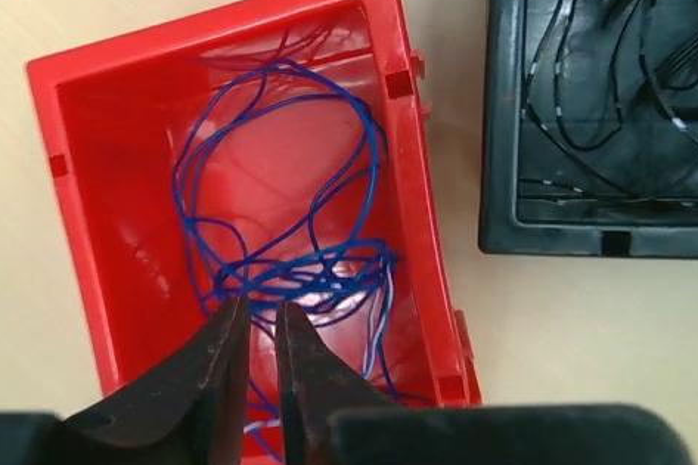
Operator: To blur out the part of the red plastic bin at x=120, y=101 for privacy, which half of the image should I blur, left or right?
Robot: left
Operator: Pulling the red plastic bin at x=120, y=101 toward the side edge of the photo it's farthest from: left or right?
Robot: right
